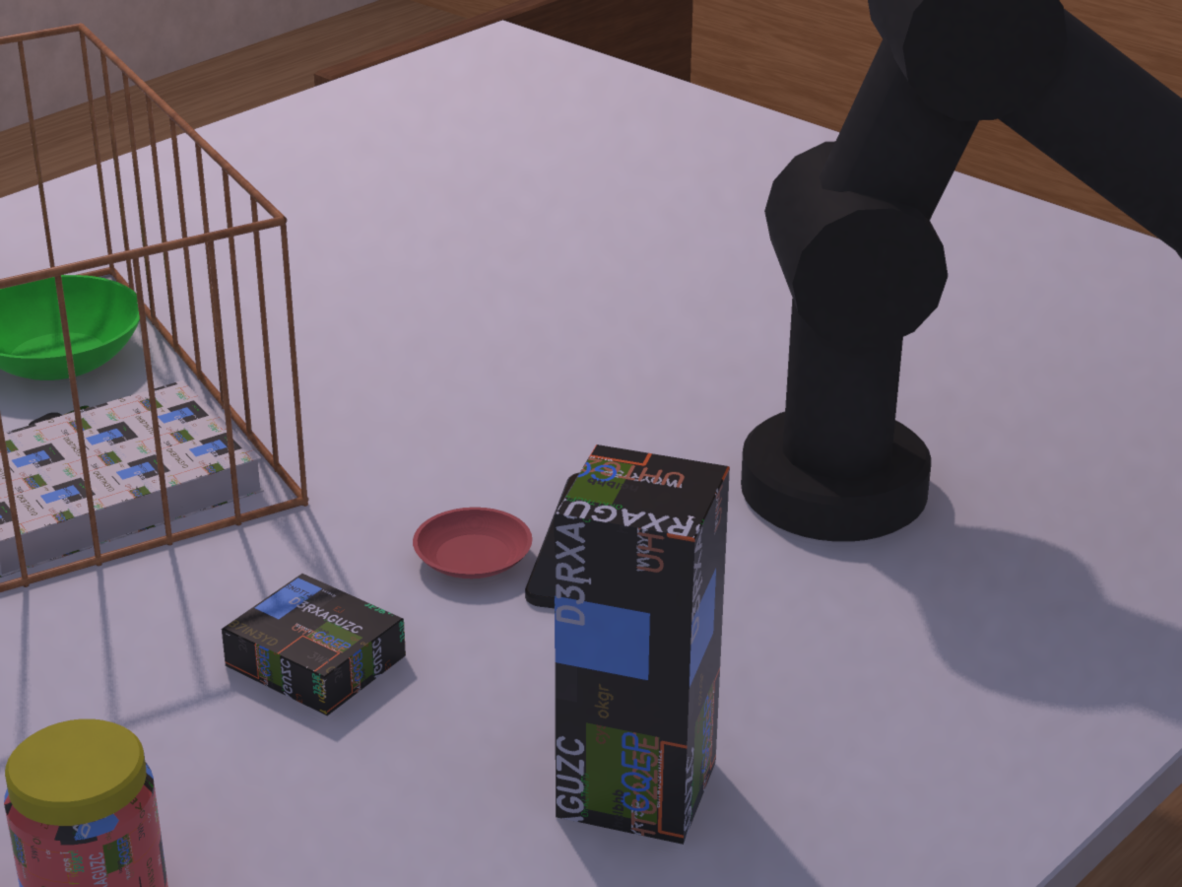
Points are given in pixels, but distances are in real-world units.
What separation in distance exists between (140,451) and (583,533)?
483mm

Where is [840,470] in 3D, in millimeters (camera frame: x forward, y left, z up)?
(1358, -164, -18)

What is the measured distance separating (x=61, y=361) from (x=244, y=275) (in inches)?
9.11

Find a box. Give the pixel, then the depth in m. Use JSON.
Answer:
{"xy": [638, 640], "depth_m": 1.048}

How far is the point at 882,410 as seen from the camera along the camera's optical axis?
52.90 inches

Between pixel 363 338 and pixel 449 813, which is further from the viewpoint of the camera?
pixel 363 338

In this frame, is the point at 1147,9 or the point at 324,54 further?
the point at 324,54

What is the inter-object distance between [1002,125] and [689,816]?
253.0cm

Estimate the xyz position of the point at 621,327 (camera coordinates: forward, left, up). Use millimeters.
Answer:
(1614, -24, 91)

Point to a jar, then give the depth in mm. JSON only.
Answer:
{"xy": [84, 808], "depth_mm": 983}

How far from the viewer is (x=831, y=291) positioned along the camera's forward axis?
1270 millimetres

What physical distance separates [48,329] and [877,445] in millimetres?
657

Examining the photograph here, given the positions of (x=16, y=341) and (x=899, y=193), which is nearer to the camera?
(x=899, y=193)

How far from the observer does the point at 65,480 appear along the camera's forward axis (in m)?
1.368

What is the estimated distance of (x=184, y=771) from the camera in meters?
1.159

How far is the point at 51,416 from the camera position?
1486 mm

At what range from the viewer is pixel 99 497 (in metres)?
1.351

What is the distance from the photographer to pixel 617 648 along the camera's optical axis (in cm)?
105.5

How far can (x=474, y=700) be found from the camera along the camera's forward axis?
1.215 metres
